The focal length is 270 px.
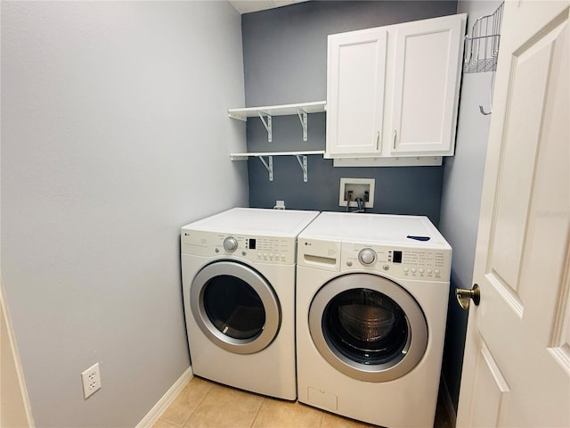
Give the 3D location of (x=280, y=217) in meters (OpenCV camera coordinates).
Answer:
(-0.03, 0.02, 1.80)

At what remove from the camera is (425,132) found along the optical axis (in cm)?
154

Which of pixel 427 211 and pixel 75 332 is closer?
pixel 75 332

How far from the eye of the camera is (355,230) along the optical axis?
144 centimetres

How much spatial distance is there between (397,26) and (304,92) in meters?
0.73

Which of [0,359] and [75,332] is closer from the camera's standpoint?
[0,359]

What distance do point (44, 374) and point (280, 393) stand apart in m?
1.10

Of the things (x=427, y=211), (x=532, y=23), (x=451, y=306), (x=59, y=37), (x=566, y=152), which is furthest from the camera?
(x=427, y=211)

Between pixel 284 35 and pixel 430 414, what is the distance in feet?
8.07

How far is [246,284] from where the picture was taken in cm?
152

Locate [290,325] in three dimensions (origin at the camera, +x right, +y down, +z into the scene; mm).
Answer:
(30, 576, 1414)

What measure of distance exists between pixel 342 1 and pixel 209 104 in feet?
3.70

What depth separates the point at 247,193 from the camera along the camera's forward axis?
231 centimetres

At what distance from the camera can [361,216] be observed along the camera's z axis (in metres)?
1.76

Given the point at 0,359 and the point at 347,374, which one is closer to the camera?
the point at 0,359

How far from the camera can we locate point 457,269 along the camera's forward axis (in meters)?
1.45

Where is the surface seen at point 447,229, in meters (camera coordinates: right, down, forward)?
(0.99, 0.10, 1.67)

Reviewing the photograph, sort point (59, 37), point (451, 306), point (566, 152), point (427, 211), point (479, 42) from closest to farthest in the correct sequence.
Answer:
point (566, 152)
point (59, 37)
point (479, 42)
point (451, 306)
point (427, 211)

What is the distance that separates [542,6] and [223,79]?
175 cm

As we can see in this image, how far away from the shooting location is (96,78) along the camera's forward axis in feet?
3.49

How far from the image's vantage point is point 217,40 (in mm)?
1829

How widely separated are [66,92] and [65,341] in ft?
2.94

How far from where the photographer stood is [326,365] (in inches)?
54.7
